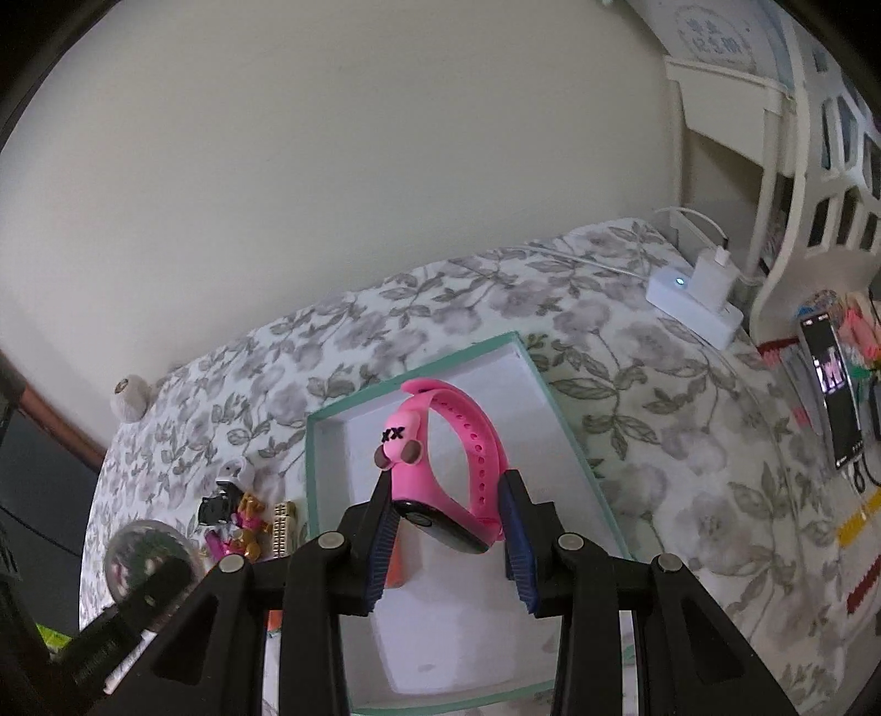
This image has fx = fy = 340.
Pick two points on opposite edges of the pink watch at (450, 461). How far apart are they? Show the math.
Physical size ~ 5.0 cm
Edge pixels: (421, 529), (476, 403)
Size in the image = sqrt((476 - 421)**2 + (529 - 403)**2) = 137 px
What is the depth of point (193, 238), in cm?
41.2
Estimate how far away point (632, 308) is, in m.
0.336
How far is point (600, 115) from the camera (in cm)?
32.5
